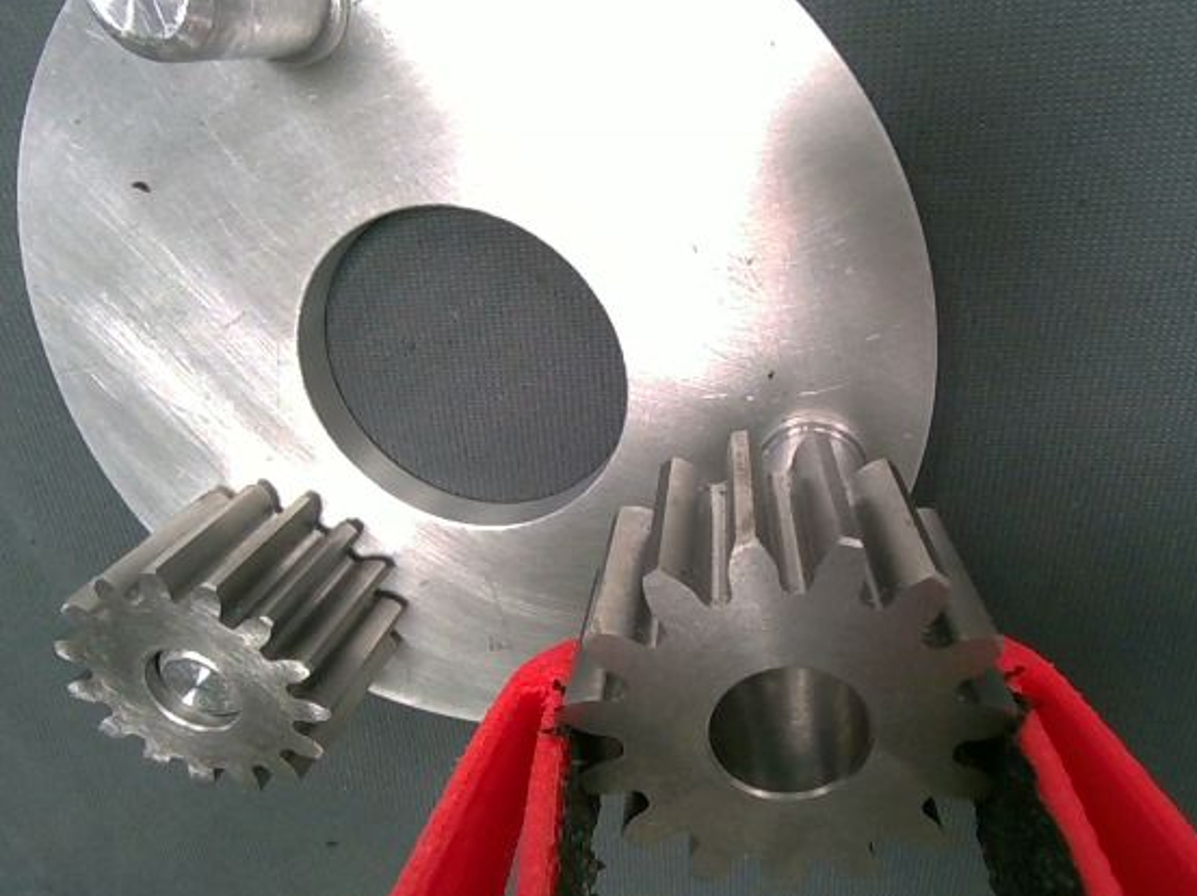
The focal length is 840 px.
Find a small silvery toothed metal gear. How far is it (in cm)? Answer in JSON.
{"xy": [239, 637], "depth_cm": 11.3}
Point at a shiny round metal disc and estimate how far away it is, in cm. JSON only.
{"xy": [613, 87], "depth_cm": 10.2}
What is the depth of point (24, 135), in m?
0.113
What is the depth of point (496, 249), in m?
0.119
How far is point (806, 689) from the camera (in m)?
0.086
